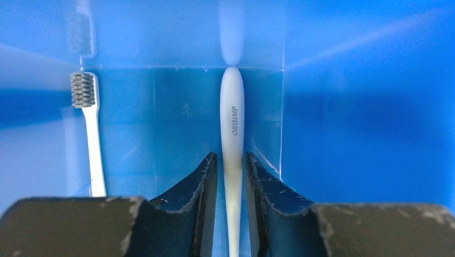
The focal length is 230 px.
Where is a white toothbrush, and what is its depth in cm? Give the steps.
Location: (231, 96)
Endpoints: (223, 161), (242, 161)
Span in the image = 242 - 223 = 19 px
Real span ~ 1.2 cm
Distance = focal length * real span / span in the image = 230 * 1.2 / 19 = 14.5 cm
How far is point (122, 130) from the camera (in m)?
0.148
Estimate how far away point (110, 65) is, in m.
0.142
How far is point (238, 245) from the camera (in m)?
0.156
